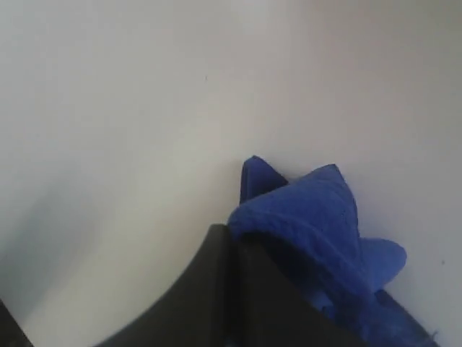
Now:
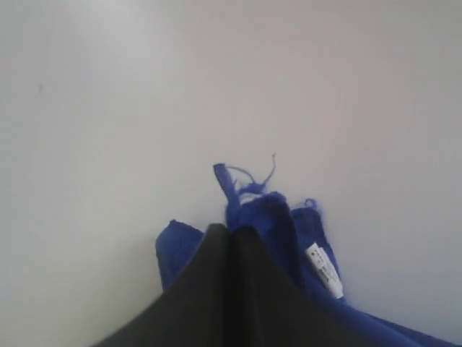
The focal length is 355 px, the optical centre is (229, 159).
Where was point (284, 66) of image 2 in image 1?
[324, 98]
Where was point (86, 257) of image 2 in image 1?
[202, 171]
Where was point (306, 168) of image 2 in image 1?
[317, 156]
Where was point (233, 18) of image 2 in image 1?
[305, 63]
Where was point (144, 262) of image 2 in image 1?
[227, 180]
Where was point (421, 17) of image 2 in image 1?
[413, 87]
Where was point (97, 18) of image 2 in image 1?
[232, 47]
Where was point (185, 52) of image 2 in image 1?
[273, 78]
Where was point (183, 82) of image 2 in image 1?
[268, 95]
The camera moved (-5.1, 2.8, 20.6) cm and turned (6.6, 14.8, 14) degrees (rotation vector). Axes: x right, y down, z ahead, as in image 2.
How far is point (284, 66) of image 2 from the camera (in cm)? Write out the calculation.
In image 1: (324, 98)
Lens distortion: small
Without the rotation = (324, 98) rotated by (-6.6, -14.8, -14) degrees = (218, 131)
Parallax in x = 218 − 284 = -66 px
Pixels from centre = 218 − 229 = -11 px
Depth = (focal length × move right − pixels from centre × move ahead) / parallax = (355 × (-5.1) − (-11) × 20.6) / (-66) = (-1810.5 − (-226.6)) / (-66) = -1583.9 / (-66) = 24.0 cm
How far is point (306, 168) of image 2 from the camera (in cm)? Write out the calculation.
In image 1: (317, 156)
Lens distortion: small
Without the rotation = (317, 156) rotated by (-6.6, -14.8, -14) degrees = (226, 187)
Parallax in x = 226 − 306 = -80 px
Pixels from centre = 226 − 229 = -3 px
Depth = (focal length × move right − pixels from centre × move ahead) / parallax = (355 × (-5.1) − (-3) × 20.6) / (-80) = (-1810.5 − (-61.8)) / (-80) = -1748.7 / (-80) = 21.9 cm
